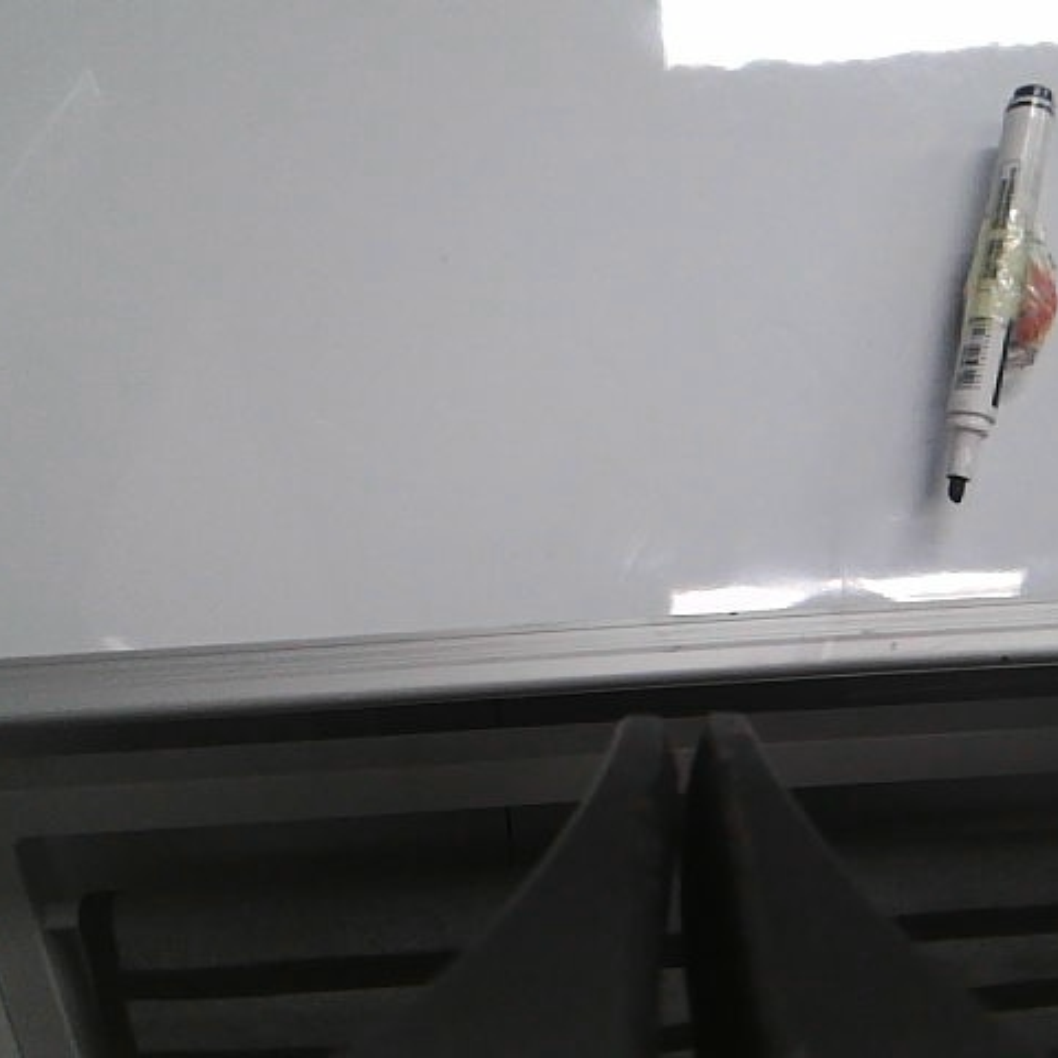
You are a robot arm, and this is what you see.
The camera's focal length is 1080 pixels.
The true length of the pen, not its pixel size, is 13.3 cm.
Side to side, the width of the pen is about 1.7 cm.
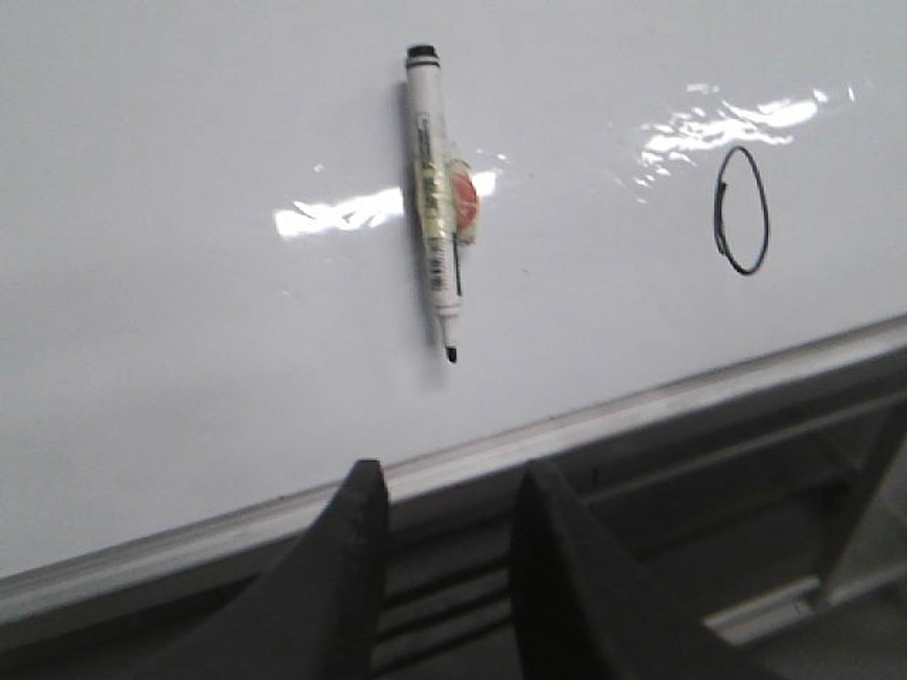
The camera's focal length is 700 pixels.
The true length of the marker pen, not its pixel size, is 13.8 cm.
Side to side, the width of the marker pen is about 1.6 cm.
